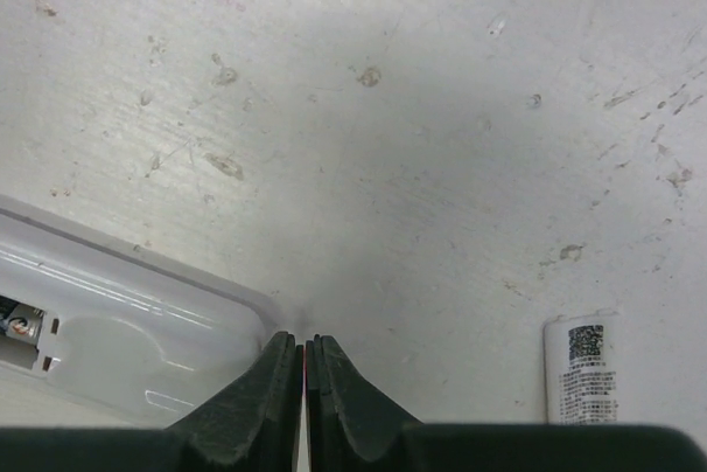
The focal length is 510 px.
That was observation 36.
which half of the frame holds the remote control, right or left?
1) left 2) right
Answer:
1
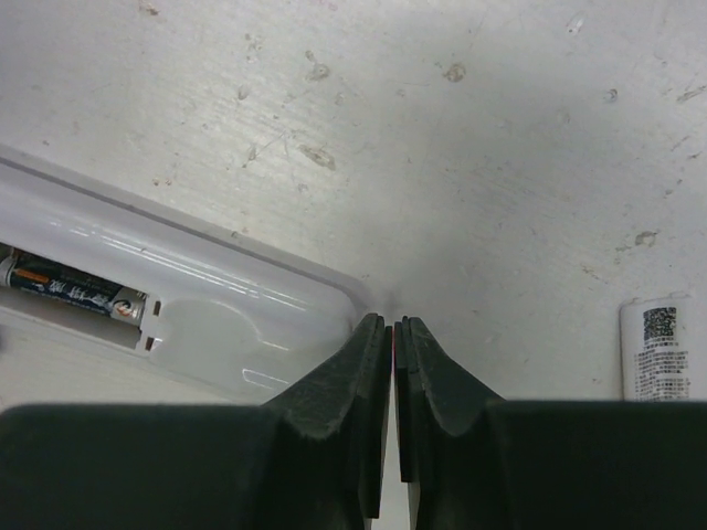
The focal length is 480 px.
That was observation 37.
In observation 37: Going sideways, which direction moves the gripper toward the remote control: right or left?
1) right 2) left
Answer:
2
